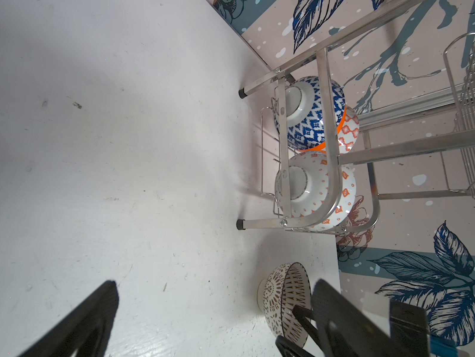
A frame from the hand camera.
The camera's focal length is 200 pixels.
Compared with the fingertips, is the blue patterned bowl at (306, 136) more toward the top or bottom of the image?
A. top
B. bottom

A.

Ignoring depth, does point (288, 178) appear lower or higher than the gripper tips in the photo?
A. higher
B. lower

A.

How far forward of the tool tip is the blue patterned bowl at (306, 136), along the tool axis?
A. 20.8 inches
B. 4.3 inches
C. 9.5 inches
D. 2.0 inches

C.

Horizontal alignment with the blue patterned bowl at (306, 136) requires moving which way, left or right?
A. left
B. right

B.

